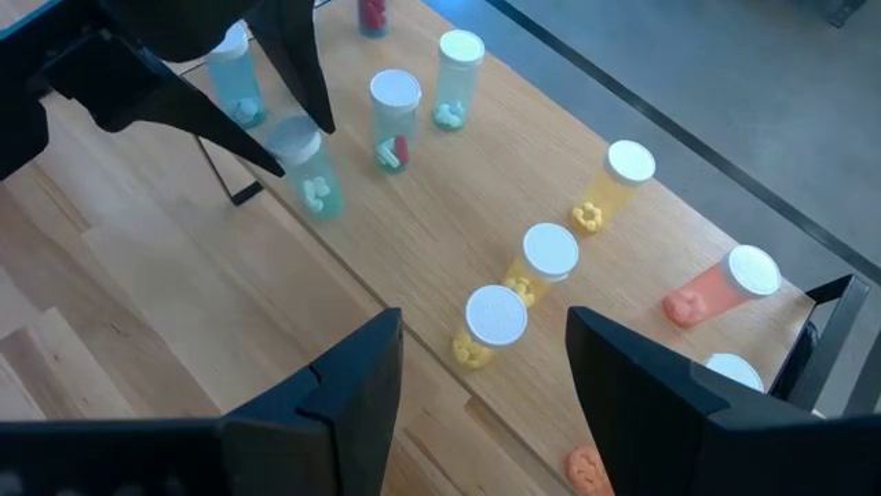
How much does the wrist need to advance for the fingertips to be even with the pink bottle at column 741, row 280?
Around 9.6 centimeters.
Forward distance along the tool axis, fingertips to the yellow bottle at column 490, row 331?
Around 6.4 centimeters.
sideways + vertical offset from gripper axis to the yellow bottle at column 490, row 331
0.7 centimeters right, 4.0 centimeters down.
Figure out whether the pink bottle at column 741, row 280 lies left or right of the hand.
Right.
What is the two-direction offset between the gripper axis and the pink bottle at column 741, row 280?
12.8 centimeters right, 3.2 centimeters down.
